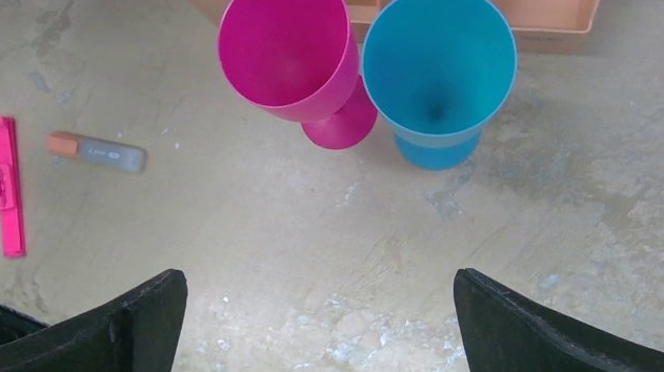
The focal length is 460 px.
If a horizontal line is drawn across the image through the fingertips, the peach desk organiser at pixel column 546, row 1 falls above it.
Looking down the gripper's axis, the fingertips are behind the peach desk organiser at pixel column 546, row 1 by 31 centimetres.
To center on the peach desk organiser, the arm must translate right.
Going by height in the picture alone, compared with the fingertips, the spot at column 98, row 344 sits lower.
